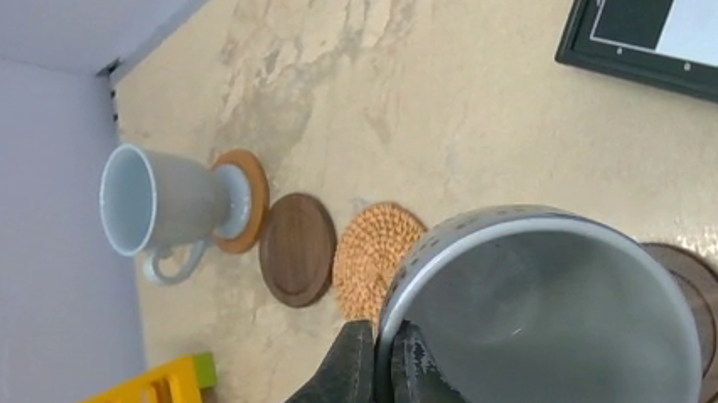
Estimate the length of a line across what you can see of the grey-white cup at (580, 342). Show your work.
Real size ≈ 6.6 cm
Edges: (384, 306), (699, 364)
Apparent size = √((699 - 384)² + (364 - 306)²) = 320 px
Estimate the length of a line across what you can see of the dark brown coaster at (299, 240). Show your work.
Real size ≈ 9.0 cm
Edges: (288, 306), (305, 194)
Apparent size = √((305 - 288)² + (306 - 194)²) = 113 px
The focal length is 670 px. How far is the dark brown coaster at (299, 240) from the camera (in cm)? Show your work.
Depth = focal length × real size / apparent size = 670 × 9.0 / 113 = 53.4 cm
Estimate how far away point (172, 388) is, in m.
0.58
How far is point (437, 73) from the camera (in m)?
0.43
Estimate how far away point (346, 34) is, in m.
0.49
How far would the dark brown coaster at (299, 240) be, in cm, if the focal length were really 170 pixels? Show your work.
Depth = focal length × real size / apparent size = 170 × 9.0 / 113 = 13.5 cm
